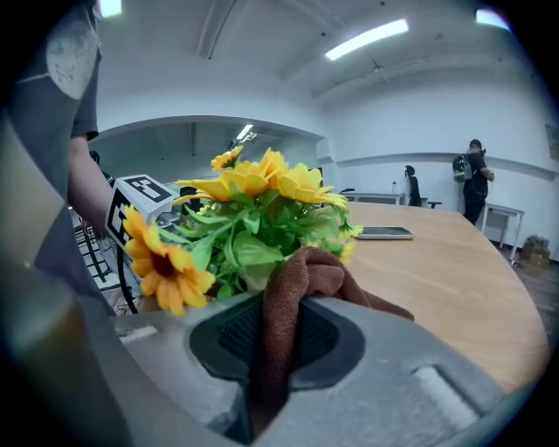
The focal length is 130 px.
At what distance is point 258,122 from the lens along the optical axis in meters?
2.022

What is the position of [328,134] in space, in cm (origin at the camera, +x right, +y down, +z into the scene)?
(121.9, -231.3, 290.3)

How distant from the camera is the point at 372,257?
234 mm

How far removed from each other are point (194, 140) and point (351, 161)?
553.4cm

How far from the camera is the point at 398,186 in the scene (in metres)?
2.129

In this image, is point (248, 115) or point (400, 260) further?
point (248, 115)

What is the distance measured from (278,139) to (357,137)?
2.923 meters

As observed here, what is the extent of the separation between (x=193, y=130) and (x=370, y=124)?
5.126m

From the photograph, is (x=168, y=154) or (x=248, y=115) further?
(x=168, y=154)

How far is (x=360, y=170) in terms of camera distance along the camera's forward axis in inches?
107.34

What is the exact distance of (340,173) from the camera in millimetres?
3162

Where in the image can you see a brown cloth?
(310, 272)

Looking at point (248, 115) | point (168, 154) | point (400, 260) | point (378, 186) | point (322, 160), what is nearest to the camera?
point (400, 260)

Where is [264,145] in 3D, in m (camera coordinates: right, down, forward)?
(-0.743, -3.407, 5.137)

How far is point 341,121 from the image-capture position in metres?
2.529

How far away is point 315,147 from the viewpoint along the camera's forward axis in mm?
3393

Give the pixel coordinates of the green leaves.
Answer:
[248,248]

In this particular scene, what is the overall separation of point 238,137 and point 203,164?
283.2cm

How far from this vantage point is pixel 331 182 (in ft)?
10.874
